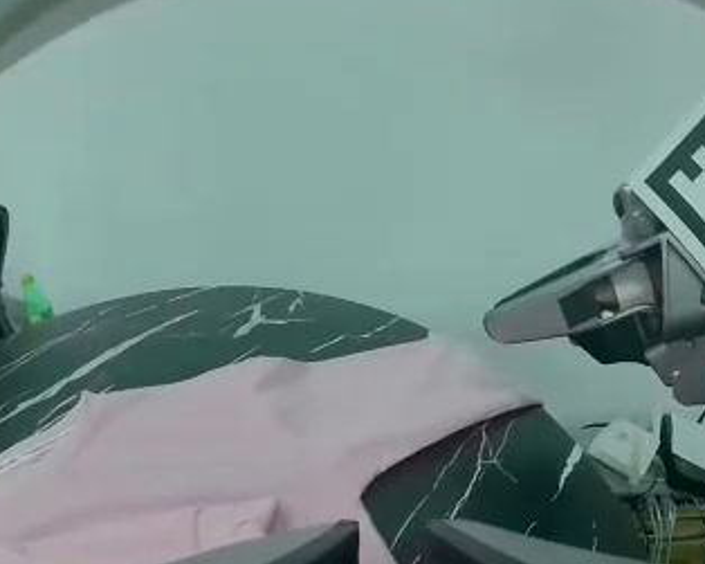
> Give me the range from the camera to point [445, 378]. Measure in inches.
It's 11.5 inches away.
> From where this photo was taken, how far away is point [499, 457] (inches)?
I'd say 8.6 inches.
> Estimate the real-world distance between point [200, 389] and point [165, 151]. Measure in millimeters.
roughly 731 millimeters
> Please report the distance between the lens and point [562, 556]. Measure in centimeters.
Depth: 5.6 centimeters.
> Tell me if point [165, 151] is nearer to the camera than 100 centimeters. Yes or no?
yes
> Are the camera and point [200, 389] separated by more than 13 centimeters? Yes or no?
yes
